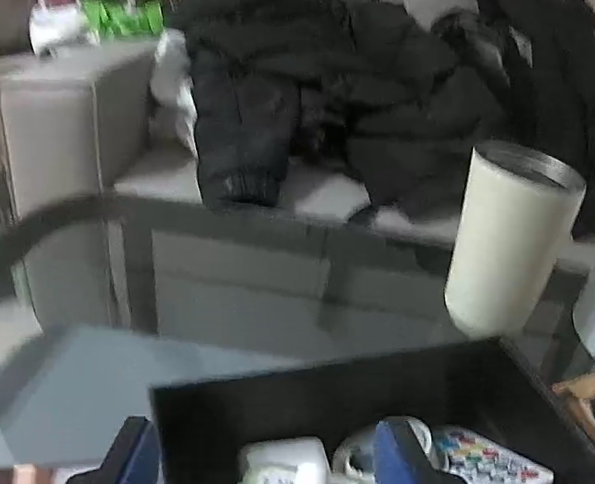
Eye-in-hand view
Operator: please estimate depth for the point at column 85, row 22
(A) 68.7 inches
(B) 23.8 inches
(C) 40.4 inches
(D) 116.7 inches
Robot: (C) 40.4 inches
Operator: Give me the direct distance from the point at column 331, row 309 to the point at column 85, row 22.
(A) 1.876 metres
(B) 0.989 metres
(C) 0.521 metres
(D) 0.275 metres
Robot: (B) 0.989 metres
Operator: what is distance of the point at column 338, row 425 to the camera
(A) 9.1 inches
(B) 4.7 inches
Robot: (A) 9.1 inches
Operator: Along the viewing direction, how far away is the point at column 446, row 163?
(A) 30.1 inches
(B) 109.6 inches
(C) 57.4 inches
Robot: (A) 30.1 inches
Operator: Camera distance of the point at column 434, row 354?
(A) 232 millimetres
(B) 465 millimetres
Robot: (A) 232 millimetres
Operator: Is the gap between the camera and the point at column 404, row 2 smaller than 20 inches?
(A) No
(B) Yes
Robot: (A) No
